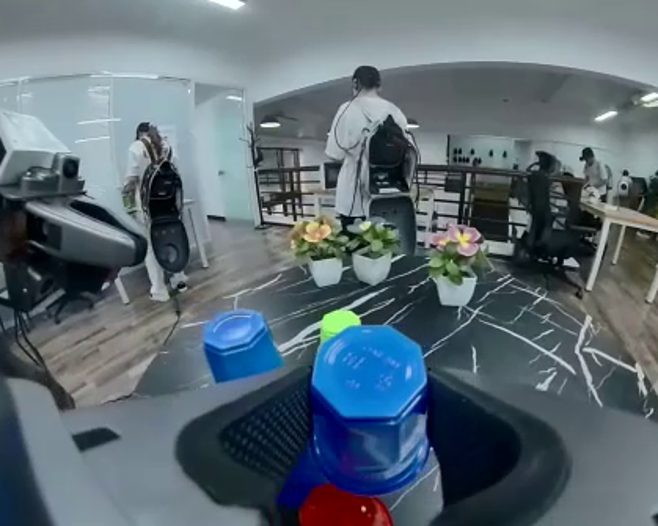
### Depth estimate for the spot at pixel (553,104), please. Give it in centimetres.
Around 229.3 centimetres

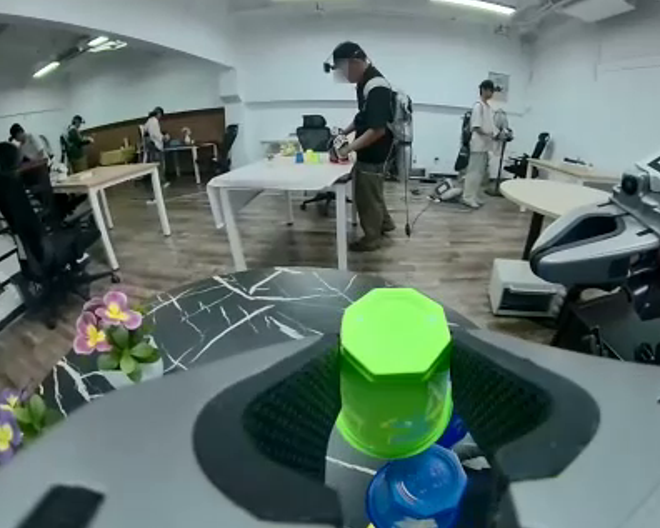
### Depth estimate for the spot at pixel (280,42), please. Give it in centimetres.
Around 327.8 centimetres

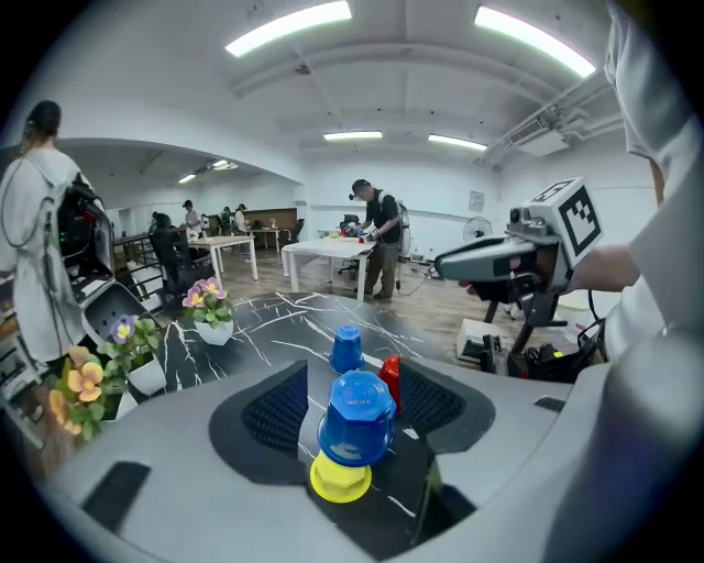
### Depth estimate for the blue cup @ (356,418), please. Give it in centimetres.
Around 9.5 centimetres

